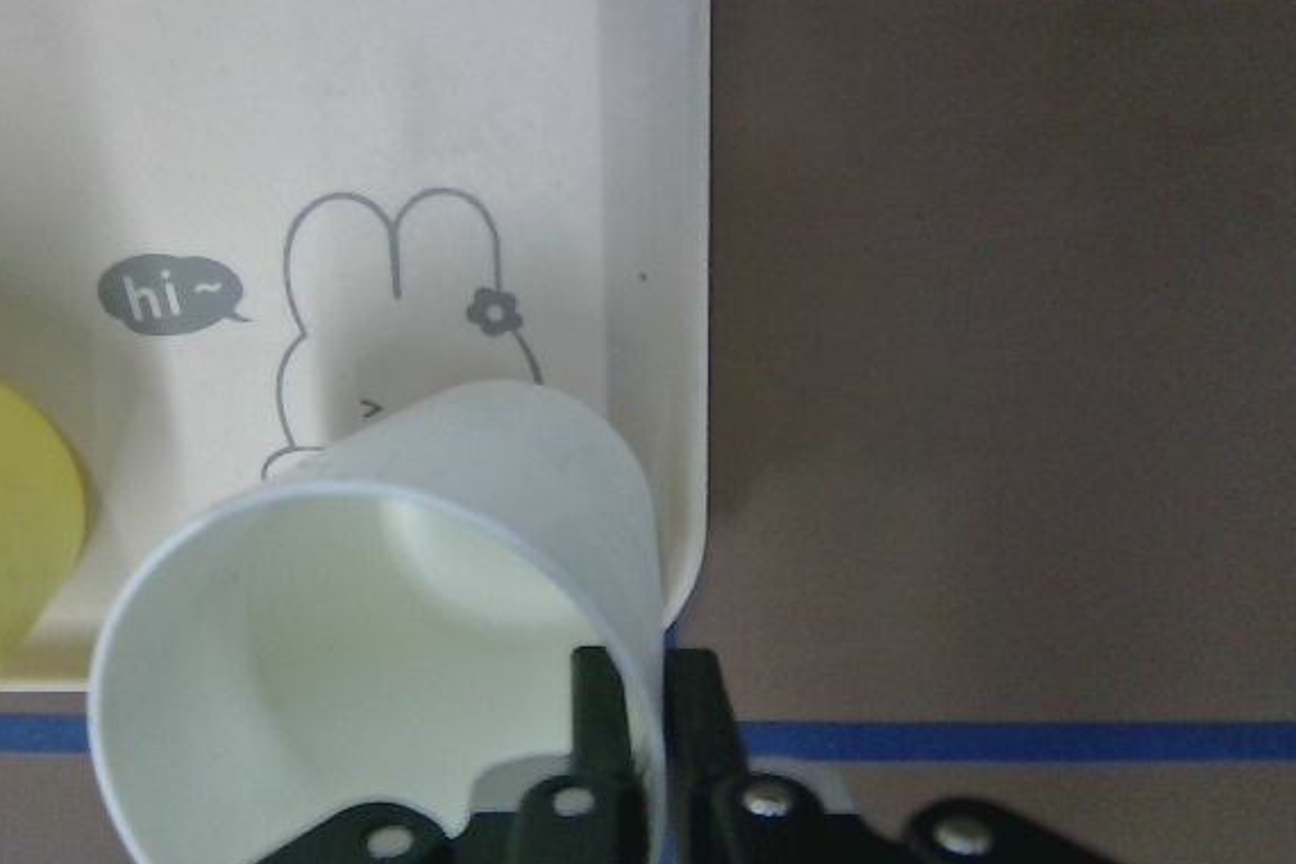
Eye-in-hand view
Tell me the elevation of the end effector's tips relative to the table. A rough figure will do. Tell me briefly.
The drop is 60 millimetres.

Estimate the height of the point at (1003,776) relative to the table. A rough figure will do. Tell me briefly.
Its height is 0 millimetres.

